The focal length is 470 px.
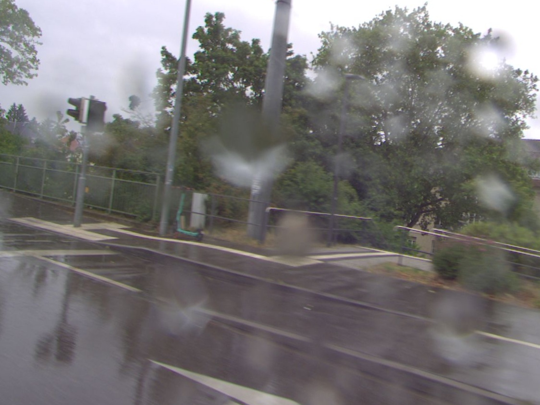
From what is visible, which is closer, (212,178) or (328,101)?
(212,178)

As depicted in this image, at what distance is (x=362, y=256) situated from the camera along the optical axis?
11.6 meters

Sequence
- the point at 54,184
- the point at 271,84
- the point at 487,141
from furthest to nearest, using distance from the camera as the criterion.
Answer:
the point at 487,141
the point at 54,184
the point at 271,84

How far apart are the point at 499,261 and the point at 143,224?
924 cm

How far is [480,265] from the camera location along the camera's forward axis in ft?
25.5

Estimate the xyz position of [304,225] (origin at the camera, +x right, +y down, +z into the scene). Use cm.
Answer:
(101, 63, 1363)

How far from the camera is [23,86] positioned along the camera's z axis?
36.6m

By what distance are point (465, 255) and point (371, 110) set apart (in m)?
23.8

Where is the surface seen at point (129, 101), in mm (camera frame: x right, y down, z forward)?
(-5984, -4244, 22030)

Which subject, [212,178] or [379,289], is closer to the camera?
[379,289]

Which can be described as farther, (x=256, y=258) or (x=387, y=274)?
(x=256, y=258)

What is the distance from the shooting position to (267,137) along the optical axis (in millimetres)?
11683

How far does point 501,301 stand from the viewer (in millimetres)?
7414

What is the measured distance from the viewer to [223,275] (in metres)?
8.26

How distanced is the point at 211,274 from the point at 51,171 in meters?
11.1

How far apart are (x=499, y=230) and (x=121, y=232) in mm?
9871

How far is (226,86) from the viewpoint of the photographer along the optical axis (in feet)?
83.7

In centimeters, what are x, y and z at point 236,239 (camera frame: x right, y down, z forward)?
(-78, 87, 1195)

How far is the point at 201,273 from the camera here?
28.4ft

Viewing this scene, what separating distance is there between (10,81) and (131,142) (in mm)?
23727

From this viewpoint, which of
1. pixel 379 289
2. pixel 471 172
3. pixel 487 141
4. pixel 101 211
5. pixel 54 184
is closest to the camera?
pixel 379 289

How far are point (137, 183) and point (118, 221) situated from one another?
301cm

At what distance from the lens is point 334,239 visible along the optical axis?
49.5 feet
